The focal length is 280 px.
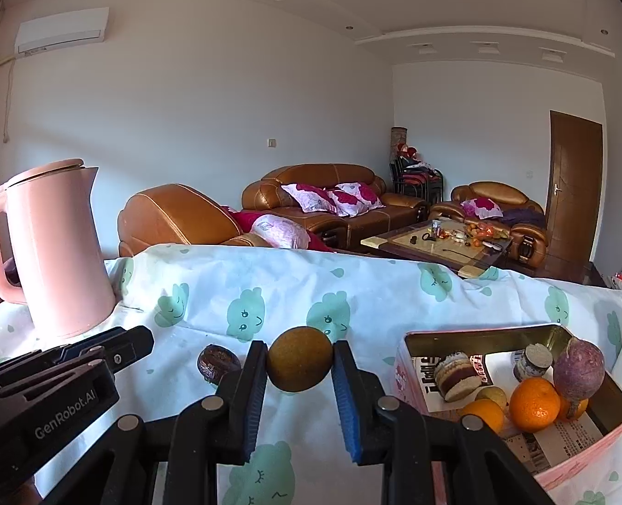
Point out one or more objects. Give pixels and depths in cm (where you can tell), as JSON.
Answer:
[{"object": "purple round fruit", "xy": [578, 370]}, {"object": "open pink tin box", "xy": [579, 459]}, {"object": "round brown-green fruit", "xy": [299, 358], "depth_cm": 10.4}, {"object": "wrinkled fruit", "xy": [216, 363], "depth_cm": 21.1}]

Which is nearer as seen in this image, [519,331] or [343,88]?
[519,331]

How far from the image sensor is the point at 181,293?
314mm

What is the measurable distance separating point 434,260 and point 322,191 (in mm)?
1427

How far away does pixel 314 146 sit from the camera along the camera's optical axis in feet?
10.44

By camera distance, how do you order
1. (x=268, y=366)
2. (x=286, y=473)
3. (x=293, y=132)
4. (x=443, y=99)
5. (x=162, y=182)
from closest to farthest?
1. (x=268, y=366)
2. (x=286, y=473)
3. (x=162, y=182)
4. (x=293, y=132)
5. (x=443, y=99)

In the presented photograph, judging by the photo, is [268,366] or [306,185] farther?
[306,185]

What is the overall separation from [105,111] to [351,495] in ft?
8.20

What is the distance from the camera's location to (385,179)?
4195 millimetres

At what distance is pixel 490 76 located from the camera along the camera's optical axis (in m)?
2.98

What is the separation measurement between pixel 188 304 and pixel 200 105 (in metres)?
2.43

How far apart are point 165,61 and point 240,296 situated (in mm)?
2525

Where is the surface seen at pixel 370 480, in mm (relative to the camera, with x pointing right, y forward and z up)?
(40, 131, -141)

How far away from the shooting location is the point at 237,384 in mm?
84

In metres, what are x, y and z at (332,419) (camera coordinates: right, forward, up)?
(0.017, 0.183, -0.122)

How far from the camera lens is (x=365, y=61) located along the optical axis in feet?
11.47

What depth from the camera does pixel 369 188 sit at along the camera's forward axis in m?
3.23

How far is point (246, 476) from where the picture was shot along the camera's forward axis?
0.13 m
